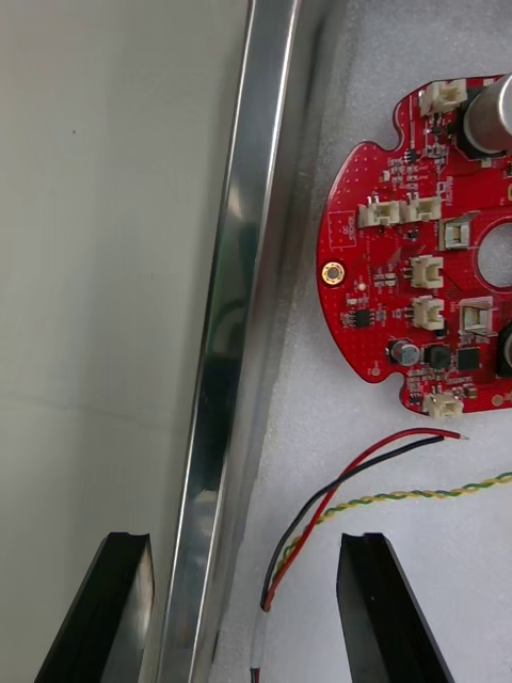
### Depth of point [224, 9] from the viewer, in cm? Answer in a sentence.
It's roughly 11.6cm from the lens.

### Depth of point [350, 81] from the viewer, in cm? Answer in a sentence.
It's roughly 11.0cm from the lens.

### Depth of the circuit board at [427, 267] from the viewer, in cm? Answer in a sentence.
It's roughly 10.9cm from the lens.

